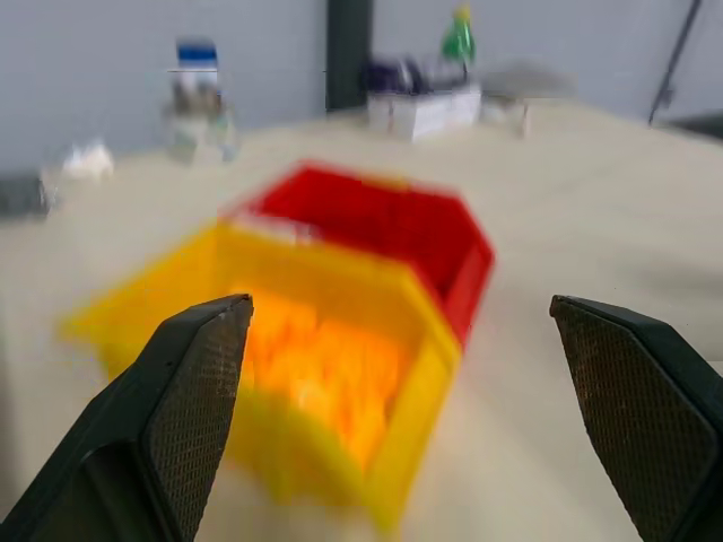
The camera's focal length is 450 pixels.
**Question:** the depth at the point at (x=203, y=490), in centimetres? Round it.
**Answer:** 7

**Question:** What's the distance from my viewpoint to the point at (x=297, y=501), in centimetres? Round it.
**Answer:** 21

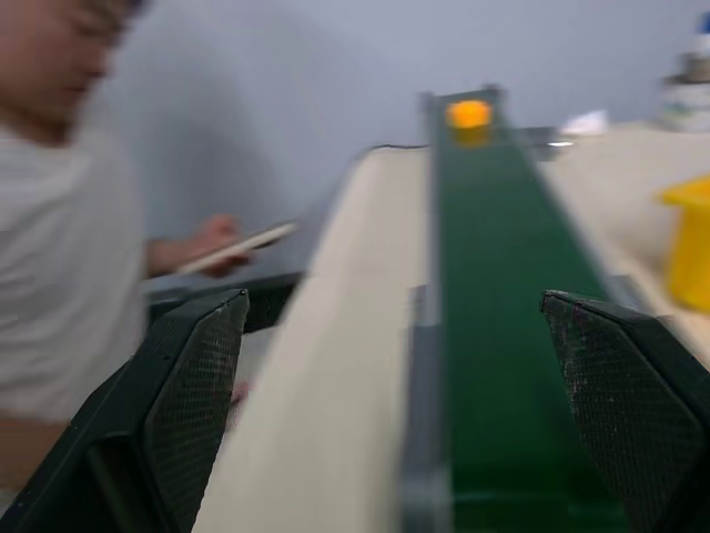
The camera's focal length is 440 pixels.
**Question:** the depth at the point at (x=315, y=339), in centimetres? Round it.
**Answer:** 31

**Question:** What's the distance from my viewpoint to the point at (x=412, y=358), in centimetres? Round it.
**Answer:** 17

